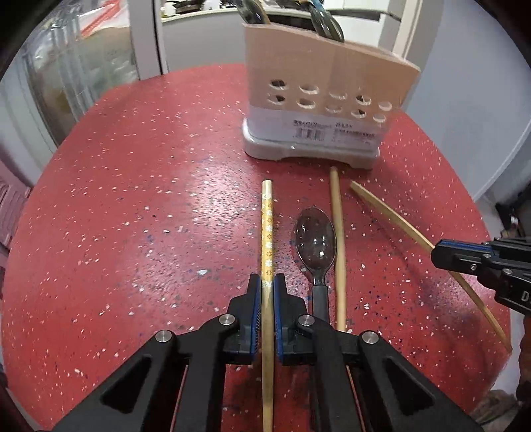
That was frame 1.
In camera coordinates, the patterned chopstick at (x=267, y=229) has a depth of 5.9 in.
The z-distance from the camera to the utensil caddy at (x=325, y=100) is 5.6 in.
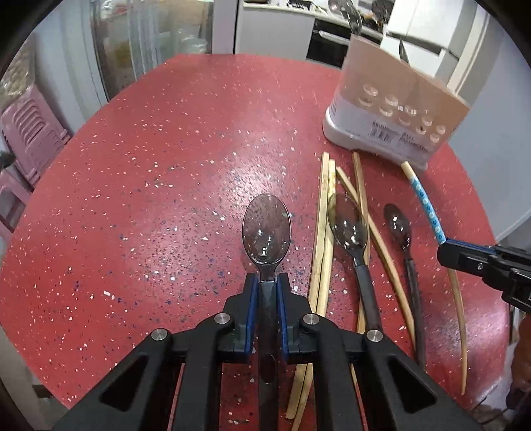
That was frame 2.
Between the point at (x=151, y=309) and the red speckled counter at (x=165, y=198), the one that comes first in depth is the point at (x=151, y=309).
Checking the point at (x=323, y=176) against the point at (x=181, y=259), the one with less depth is the point at (x=181, y=259).
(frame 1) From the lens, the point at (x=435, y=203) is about 7.8 in away.
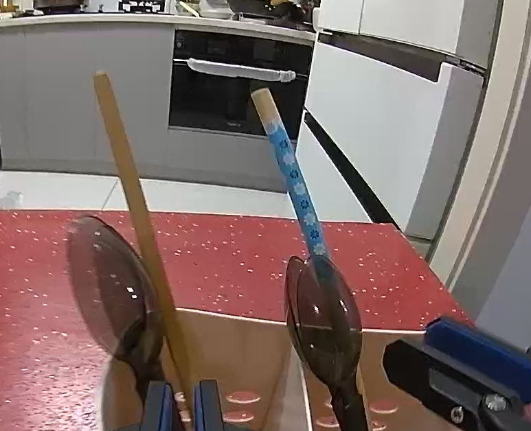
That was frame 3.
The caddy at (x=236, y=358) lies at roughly 6.8 in from the camera.
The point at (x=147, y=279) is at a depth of 5.6 in.
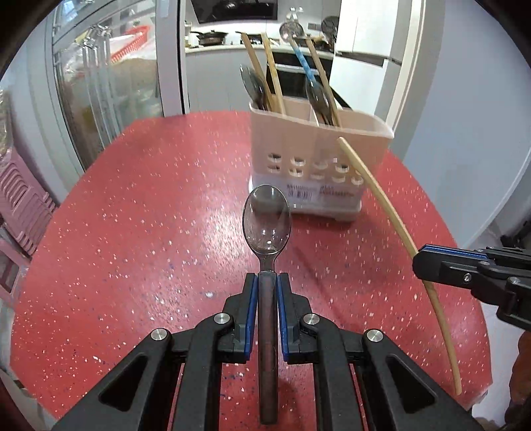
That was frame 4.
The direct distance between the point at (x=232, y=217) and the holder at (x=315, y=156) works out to 5.1 in.
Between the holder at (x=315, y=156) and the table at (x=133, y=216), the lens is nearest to the holder.
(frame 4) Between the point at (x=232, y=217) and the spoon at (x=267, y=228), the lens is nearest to the spoon at (x=267, y=228).
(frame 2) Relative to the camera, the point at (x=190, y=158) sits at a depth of 7.4 in.
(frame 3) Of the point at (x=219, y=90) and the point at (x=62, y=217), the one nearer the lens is the point at (x=62, y=217).
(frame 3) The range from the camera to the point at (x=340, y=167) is 39.7 in.
